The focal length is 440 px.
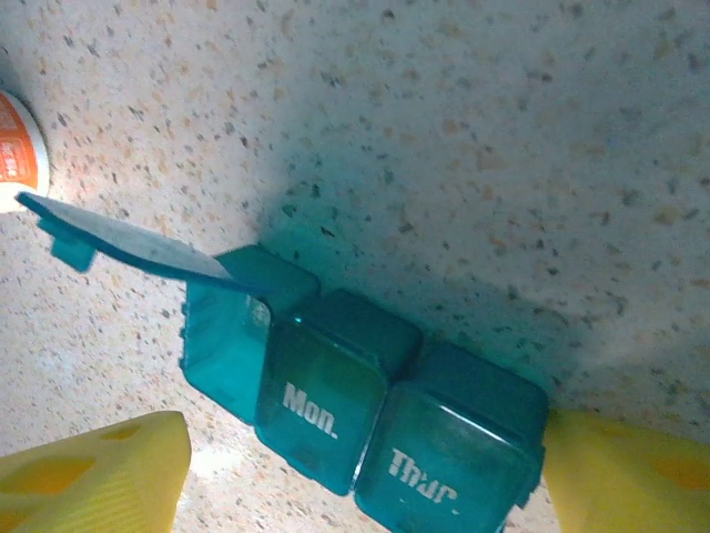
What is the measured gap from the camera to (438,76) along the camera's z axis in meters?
0.083

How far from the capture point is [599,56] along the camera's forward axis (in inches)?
2.76

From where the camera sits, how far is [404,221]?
0.096m

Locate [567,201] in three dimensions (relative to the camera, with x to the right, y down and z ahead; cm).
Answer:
(3.9, -1.3, 7.9)

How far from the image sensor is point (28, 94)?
0.152 meters

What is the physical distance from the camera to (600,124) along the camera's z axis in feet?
0.239

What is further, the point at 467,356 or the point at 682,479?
the point at 467,356

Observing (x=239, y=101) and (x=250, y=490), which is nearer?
(x=239, y=101)

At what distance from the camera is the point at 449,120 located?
8.5 cm

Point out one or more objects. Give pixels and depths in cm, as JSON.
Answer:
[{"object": "small teal-green plastic pill box", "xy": [355, 411], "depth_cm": 9.0}]

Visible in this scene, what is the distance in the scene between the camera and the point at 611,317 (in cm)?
8.1

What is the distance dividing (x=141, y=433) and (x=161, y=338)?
8.5cm

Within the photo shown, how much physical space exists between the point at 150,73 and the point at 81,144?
0.150ft

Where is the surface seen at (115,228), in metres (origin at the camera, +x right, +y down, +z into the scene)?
(-0.043, -0.008, 0.078)

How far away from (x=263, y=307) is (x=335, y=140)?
0.138 feet

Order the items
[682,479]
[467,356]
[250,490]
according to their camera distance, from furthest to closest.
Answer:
1. [250,490]
2. [467,356]
3. [682,479]

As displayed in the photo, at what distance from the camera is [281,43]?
98 mm

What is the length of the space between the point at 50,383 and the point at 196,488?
104 mm
